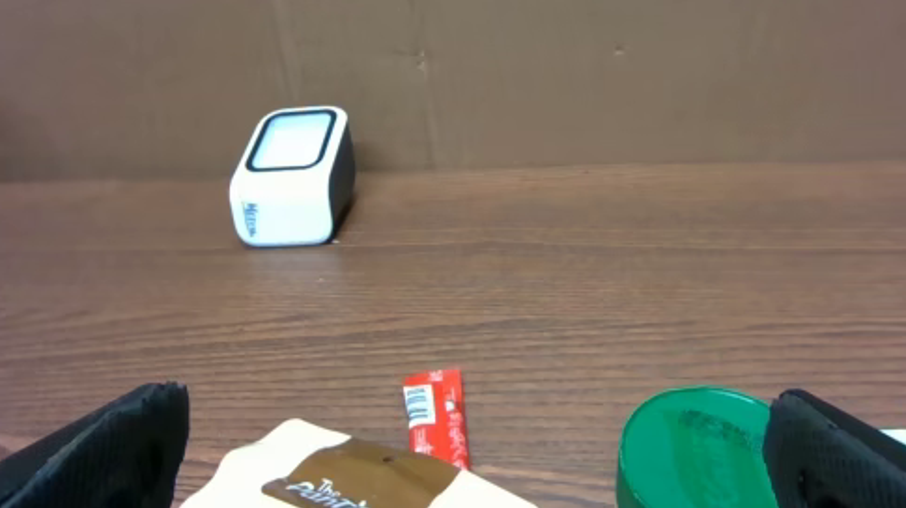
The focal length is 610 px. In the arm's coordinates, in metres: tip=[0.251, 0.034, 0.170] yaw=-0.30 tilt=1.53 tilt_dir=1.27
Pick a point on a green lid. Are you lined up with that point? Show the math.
Green lid: at (693, 480)
Going straight down, the gripper lands: below the image
Offset right in the image ~ 0.058 m
Offset up in the image ~ 0.060 m
Image right, in the arm's axes = (cos(yaw), sin(yaw)) = (cos(-0.30), sin(-0.30)) = (0.955, -0.296)
Image up, in the arm's axes = (-sin(yaw), cos(yaw)) = (0.296, 0.955)
Move = offset right * image right + offset up * image up = 0.058 * (0.955, -0.296) + 0.060 * (0.296, 0.955) = (0.073, 0.040) m
New position = tip + move = (0.251, 0.034) + (0.073, 0.040) = (0.324, 0.074) m
Length of the move = sqrt(0.073**2 + 0.040**2) = 0.083 m
Lined up (within 0.02 m)? 0.083 >= 0.02, so no
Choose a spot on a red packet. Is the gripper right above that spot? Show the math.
Red packet: at (436, 385)
Going straight down, the gripper lands: below the image
Offset right in the image ~ -0.043 m
Offset up in the image ~ 0.195 m
Image right, in the arm's axes = (cos(yaw), sin(yaw)) = (cos(-0.30), sin(-0.30)) = (0.955, -0.296)
Image up, in the arm's axes = (-sin(yaw), cos(yaw)) = (0.296, 0.955)
Move = offset right * image right + offset up * image up = -0.043 * (0.955, -0.296) + 0.195 * (0.296, 0.955) = (0.017, 0.199) m
New position = tip + move = (0.251, 0.034) + (0.017, 0.199) = (0.268, 0.233) m
Length of the move = sqrt(0.017**2 + 0.199**2) = 0.200 m
Lined up (within 0.02 m)? 0.200 >= 0.02, so no
